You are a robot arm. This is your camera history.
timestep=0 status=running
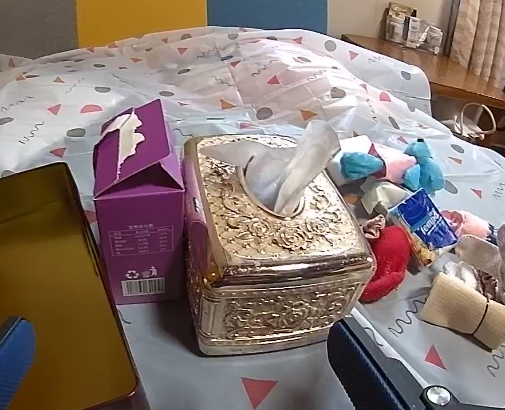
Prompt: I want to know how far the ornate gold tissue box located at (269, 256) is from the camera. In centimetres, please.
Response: 21.0 cm

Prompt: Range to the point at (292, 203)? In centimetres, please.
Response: 24.2 cm

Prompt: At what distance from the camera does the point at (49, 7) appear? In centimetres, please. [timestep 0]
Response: 79.6 cm

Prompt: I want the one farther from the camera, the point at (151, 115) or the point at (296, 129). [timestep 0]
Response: The point at (296, 129)

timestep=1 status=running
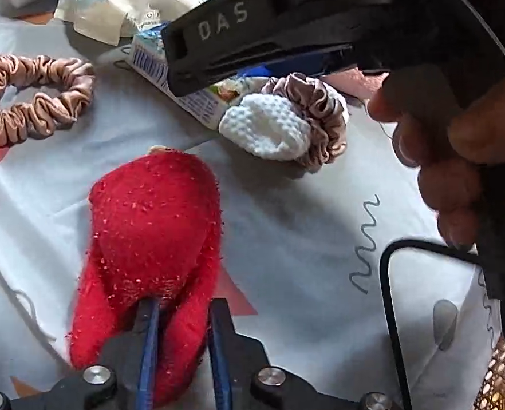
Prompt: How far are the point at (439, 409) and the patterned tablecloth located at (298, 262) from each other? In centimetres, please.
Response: 13.1 cm

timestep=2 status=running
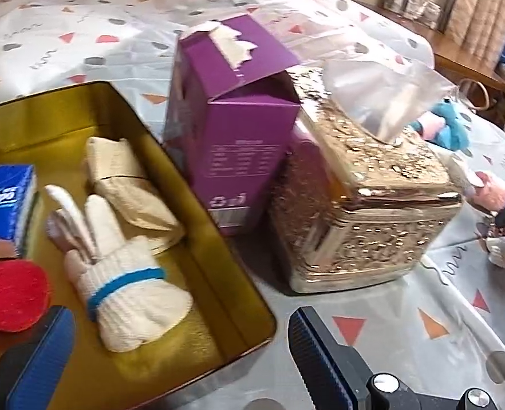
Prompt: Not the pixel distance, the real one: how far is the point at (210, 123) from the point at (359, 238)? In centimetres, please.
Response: 11.2 cm

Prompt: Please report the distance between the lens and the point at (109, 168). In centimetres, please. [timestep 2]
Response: 25.1 cm

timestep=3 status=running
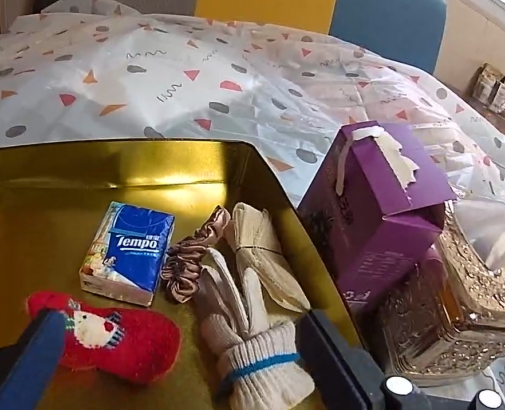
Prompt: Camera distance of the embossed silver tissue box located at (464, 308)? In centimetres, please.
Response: 19.9 cm

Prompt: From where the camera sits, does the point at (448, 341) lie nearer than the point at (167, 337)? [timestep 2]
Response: No

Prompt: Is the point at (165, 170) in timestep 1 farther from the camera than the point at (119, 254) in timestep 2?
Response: No

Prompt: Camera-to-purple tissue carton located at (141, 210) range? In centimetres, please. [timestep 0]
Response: 22.2 cm

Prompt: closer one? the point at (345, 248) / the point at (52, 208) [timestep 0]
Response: The point at (345, 248)

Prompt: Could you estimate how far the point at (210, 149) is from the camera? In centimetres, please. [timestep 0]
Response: 29.7 cm

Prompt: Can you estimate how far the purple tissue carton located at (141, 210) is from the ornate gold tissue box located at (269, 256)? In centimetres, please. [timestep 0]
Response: 8.8 cm

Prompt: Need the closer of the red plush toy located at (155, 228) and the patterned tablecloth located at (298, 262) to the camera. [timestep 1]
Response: The red plush toy

